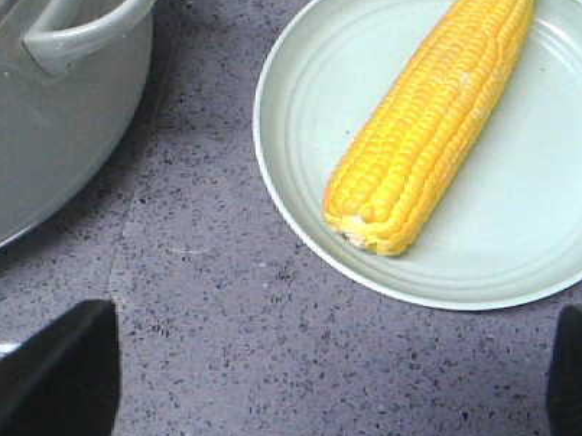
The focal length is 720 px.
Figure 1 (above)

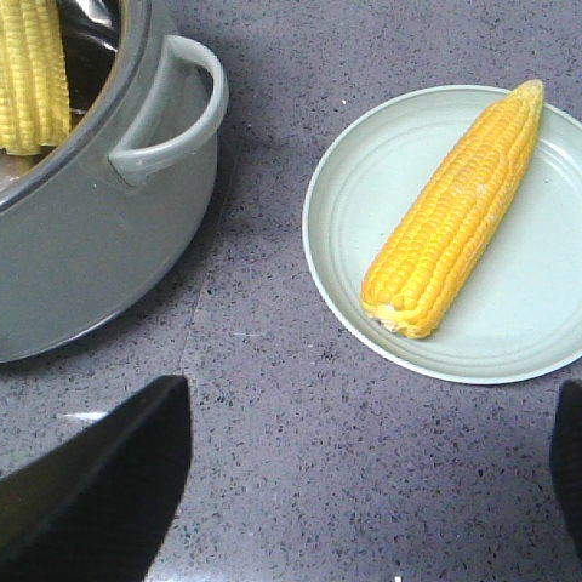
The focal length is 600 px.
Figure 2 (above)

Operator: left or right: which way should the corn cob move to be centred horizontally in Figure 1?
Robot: left
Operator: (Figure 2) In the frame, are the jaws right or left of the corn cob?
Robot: left
